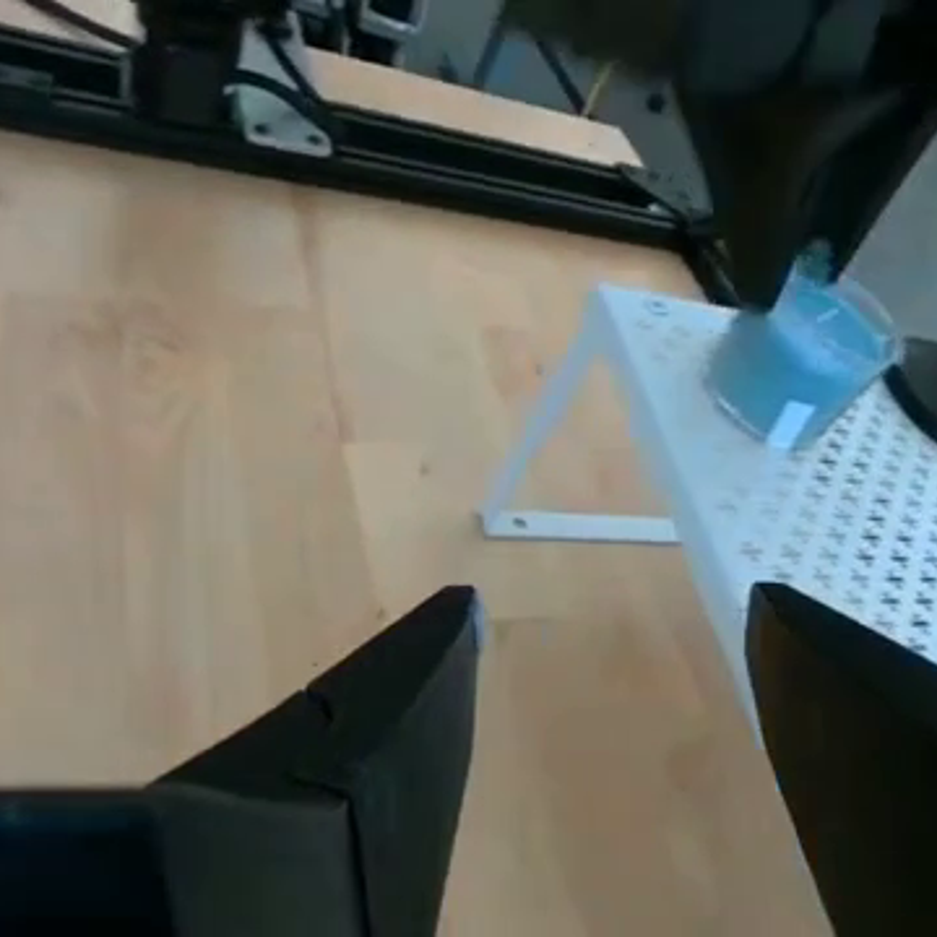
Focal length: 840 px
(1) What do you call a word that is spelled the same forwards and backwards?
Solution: A word that reads the same in both directions is called a palindrome.
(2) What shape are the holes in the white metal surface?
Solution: Small X shapes
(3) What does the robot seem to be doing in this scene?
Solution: Handling a blue candle
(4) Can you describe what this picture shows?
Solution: Black gripper fingers are in the foreground over a light wooden table, while another dark gripper is at a blue candle in a clear glass on a white perforated metal stand.
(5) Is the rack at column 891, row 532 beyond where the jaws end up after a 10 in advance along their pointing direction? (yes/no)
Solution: No.
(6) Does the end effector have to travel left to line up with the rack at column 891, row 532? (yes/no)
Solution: No.
